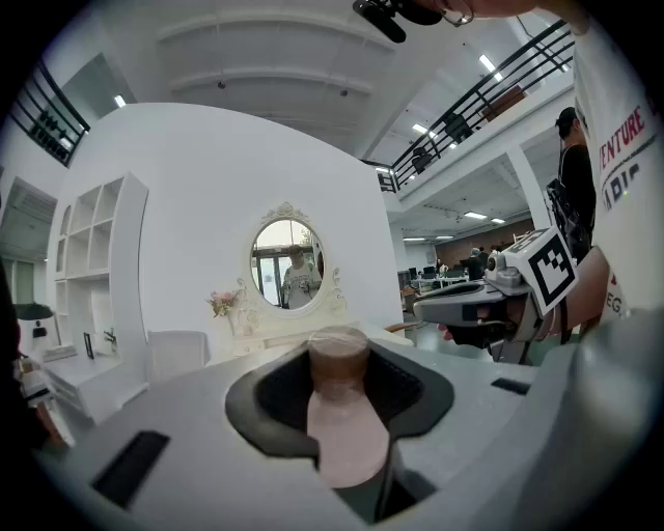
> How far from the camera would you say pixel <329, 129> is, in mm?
From where the picture was taken, pixel <329, 129> is about 3512 mm away.
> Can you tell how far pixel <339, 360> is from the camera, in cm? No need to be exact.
In camera coordinates, pixel <339, 360> has a depth of 7 cm.
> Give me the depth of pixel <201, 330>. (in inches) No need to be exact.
Measured from the camera, pixel <201, 330> is 29 in away.
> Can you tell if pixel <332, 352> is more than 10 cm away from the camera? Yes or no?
no
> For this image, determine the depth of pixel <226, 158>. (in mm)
The depth of pixel <226, 158> is 888 mm.
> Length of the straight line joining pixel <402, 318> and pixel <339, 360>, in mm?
The segment joining pixel <402, 318> and pixel <339, 360> has a length of 1305 mm.
